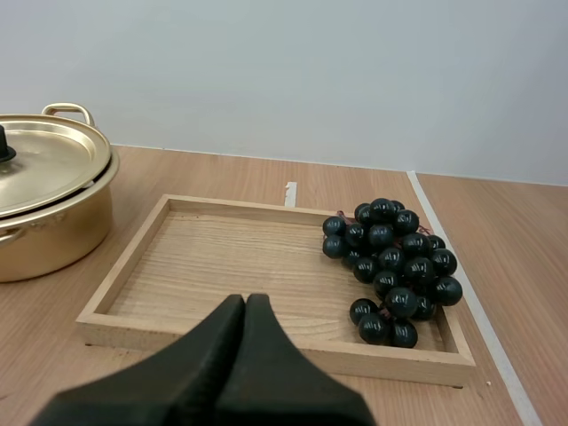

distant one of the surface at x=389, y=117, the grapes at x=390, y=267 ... surface at x=389, y=117
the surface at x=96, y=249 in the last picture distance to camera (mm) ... 315
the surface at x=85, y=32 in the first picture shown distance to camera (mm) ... 407
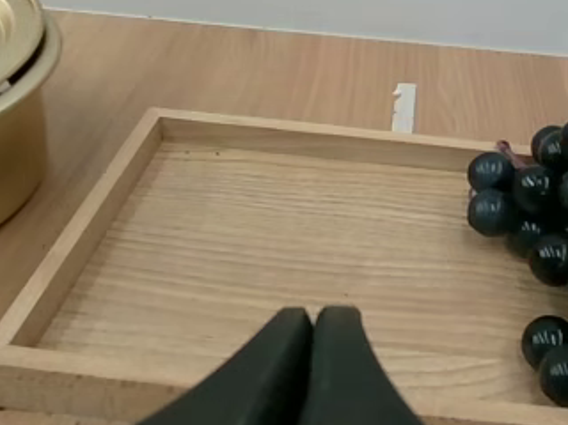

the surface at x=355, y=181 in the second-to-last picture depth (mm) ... 453
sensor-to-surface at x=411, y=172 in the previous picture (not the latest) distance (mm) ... 483
